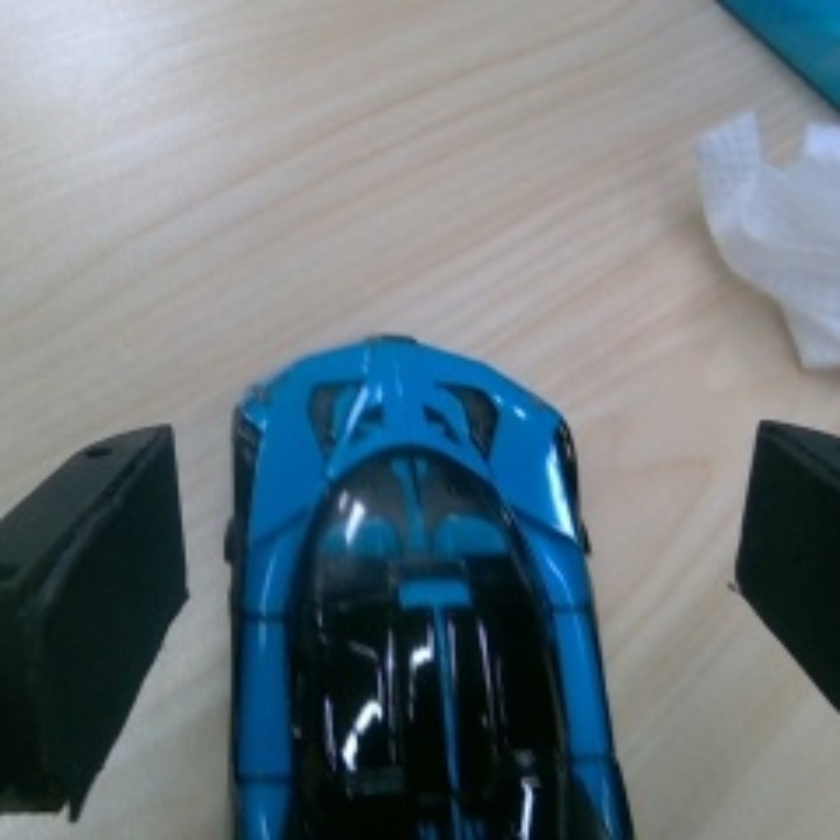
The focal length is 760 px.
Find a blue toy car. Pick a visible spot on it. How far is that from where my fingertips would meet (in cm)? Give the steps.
Where the fingertips would meet: at (454, 471), depth ~ 11.4 cm
Blue toy car: at (421, 715), depth ~ 11.6 cm
Forward = object depth - fingertip depth = 11.6 - 11.4 = 0.2 cm
Right of the fingertips ~ -0.5 cm
Down from the fingertips ~ 3.8 cm
Total distance = sqrt(forward**2 + right**2 + down**2) = sqrt(0.2**2 + (-0.5)**2 + 3.8**2) = 3.8 cm
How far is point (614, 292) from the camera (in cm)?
20.3
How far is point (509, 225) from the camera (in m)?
0.21
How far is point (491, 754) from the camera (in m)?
0.12
